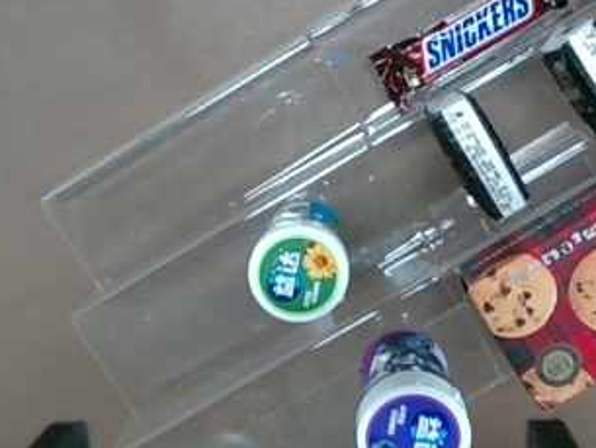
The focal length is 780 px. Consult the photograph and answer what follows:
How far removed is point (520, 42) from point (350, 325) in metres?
0.201

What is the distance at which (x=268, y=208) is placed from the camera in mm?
565

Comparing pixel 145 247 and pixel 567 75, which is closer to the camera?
pixel 567 75

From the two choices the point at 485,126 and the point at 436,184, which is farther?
the point at 436,184

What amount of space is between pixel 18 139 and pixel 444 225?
317 mm

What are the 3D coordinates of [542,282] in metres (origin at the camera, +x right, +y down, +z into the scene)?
(0.128, 0.031, 0.402)

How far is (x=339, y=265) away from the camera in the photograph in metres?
0.405

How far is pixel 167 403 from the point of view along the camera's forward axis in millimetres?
580

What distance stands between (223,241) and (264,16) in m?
0.166

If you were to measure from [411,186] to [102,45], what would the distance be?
24.7 cm

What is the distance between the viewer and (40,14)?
56.5 cm

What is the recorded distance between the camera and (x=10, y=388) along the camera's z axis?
62.9 cm

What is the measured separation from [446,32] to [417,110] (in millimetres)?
48

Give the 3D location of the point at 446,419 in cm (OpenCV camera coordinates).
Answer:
(7.0, 9.2, 37.0)

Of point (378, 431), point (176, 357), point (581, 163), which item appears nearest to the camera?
point (378, 431)

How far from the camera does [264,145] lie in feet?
1.869

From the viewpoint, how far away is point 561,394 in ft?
1.385

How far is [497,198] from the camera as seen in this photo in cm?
42.6

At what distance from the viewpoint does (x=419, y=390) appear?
0.369 meters

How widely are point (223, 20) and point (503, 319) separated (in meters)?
0.295

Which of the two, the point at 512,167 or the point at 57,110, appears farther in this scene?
the point at 57,110

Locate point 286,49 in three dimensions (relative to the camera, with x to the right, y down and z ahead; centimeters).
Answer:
(-0.8, -12.6, 55.5)

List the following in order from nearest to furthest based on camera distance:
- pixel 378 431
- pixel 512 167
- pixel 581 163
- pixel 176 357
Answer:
pixel 378 431
pixel 512 167
pixel 581 163
pixel 176 357
